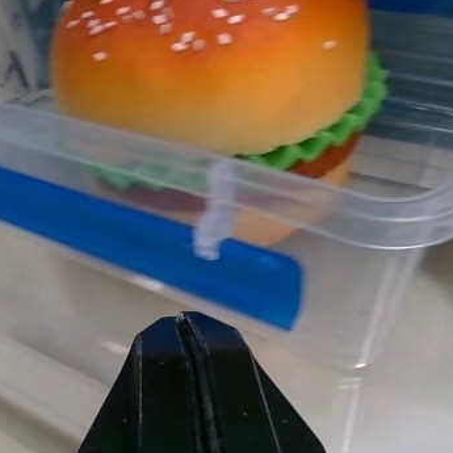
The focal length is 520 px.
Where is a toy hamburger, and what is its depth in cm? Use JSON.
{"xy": [250, 66], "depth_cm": 13.1}
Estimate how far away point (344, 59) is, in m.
0.141
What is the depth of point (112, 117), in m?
0.146
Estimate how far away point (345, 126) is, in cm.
15.1
